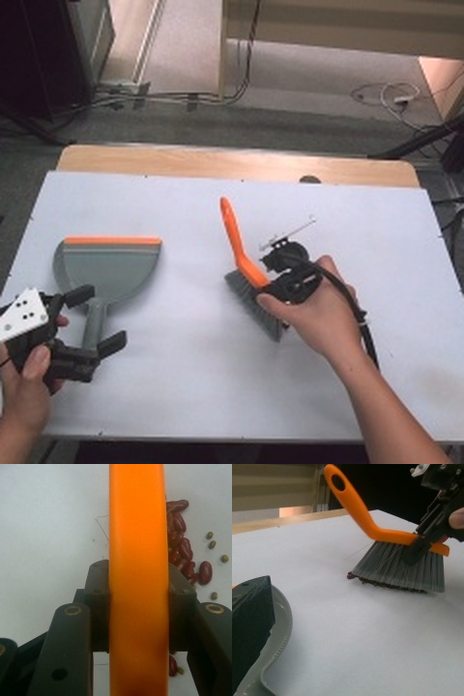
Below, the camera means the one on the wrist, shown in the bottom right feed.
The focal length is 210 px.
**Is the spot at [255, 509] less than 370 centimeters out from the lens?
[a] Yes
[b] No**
a

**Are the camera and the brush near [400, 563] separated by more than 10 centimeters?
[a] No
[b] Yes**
b

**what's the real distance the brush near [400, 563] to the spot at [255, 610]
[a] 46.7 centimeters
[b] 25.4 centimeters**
b

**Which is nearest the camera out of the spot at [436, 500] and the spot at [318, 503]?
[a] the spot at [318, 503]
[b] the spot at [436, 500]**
b

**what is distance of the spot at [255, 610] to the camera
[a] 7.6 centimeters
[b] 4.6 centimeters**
a

